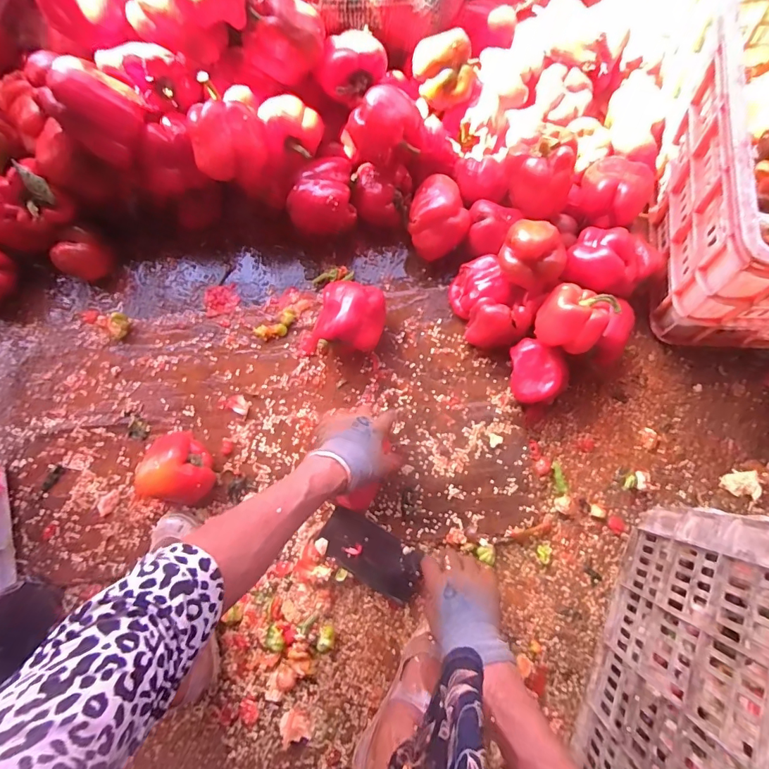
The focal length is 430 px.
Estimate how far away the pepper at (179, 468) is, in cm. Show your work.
Opposite edges: (134, 474), (216, 474)
Real size ≈ 11.3 cm
Apparent size = 216 - 134 = 82 px
Distance = focal length × real size / apparent size = 430 × 11.3 / 82 = 59.3 cm
